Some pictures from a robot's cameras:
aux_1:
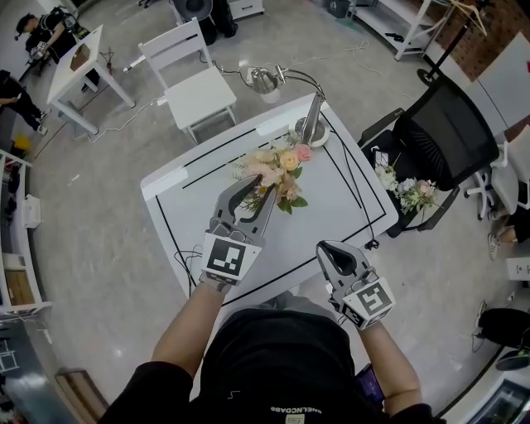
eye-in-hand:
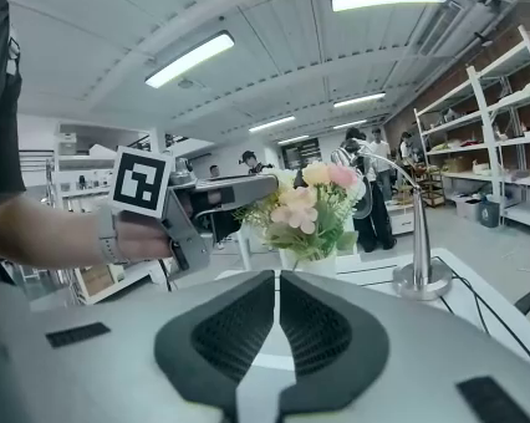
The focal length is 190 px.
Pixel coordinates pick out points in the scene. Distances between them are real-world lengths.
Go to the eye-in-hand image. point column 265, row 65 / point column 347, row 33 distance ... 1.32 m
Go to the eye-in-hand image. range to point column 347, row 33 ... 1.69 m
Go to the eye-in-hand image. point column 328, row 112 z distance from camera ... 4.37 m
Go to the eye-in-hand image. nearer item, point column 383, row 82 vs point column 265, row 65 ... point column 265, row 65
